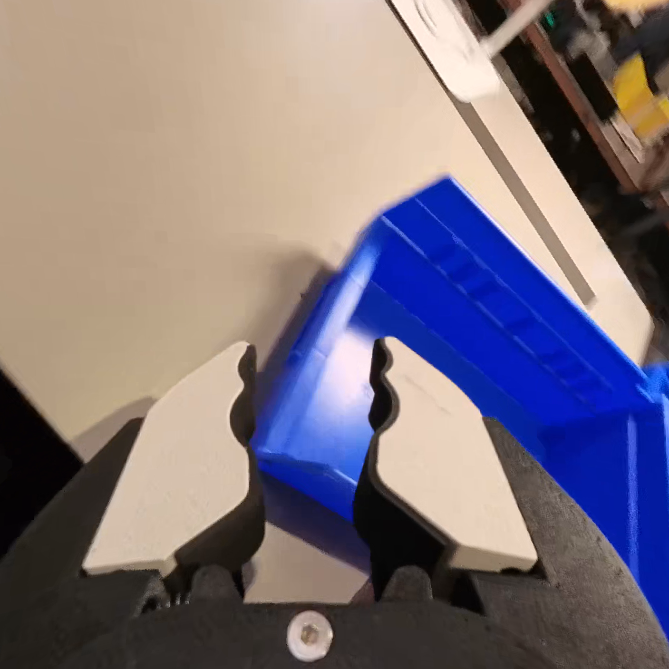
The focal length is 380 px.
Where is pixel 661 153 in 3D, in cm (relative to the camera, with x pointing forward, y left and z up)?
(182.4, -140.6, 76.0)

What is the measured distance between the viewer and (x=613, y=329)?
583 millimetres

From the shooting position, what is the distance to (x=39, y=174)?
223 millimetres

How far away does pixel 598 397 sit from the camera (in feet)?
1.192

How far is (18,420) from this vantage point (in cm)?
24.9

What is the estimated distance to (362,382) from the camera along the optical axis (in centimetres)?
29.2

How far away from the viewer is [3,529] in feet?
0.786

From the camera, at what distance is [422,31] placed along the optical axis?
1.808 ft

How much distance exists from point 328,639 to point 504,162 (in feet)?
2.060

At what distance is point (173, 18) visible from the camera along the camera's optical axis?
32.4 centimetres

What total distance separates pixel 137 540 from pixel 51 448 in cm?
26.1

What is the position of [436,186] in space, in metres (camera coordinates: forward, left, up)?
(0.273, -0.067, 0.096)

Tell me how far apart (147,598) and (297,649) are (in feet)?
0.081

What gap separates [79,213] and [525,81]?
1.840 m

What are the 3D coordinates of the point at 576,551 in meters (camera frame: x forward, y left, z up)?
(0.062, -0.040, -0.037)

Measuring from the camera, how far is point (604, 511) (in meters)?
0.305

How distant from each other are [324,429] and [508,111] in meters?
0.605

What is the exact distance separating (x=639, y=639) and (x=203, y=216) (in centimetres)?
28.6
